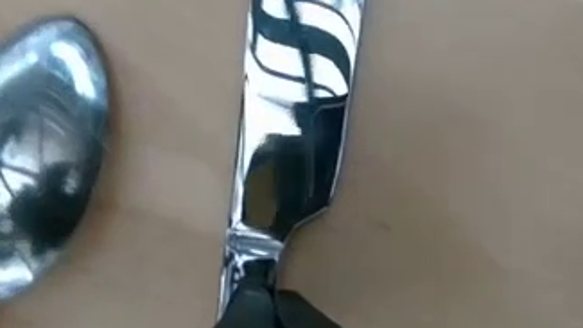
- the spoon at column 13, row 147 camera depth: 111 millimetres
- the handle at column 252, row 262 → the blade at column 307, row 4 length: 47 millimetres
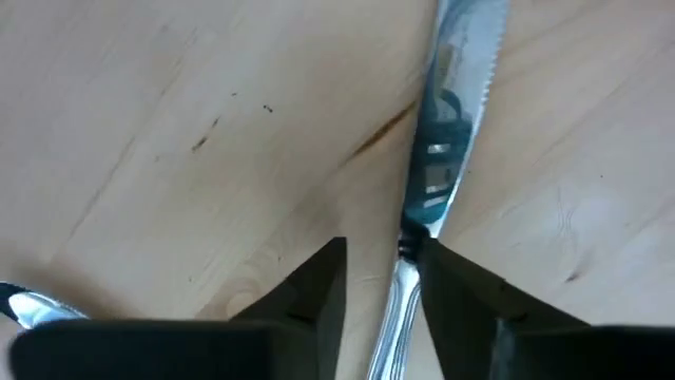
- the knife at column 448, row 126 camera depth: 99 millimetres
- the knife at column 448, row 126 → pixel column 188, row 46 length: 75 millimetres
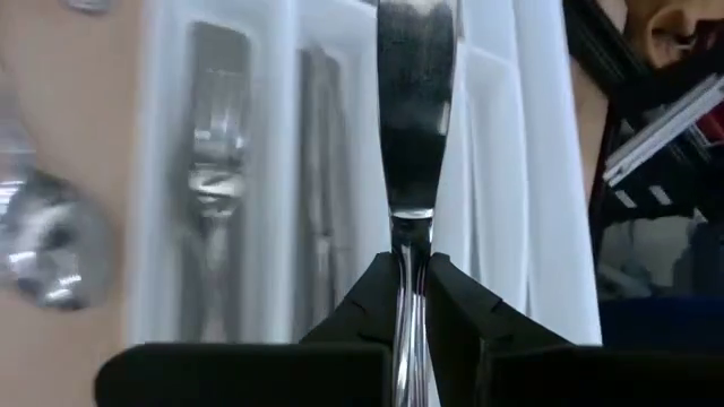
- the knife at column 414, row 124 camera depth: 85 millimetres
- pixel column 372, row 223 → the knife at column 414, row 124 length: 131 millimetres
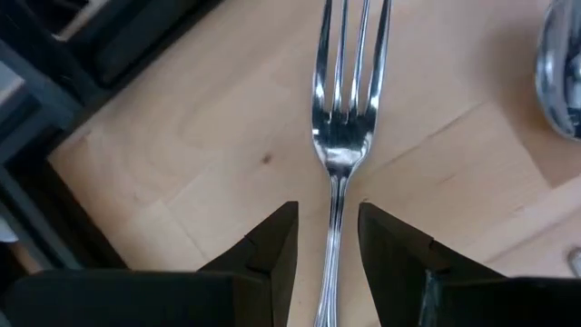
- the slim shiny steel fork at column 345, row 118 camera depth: 125 millimetres
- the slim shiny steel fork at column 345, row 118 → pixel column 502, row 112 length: 63 millimetres
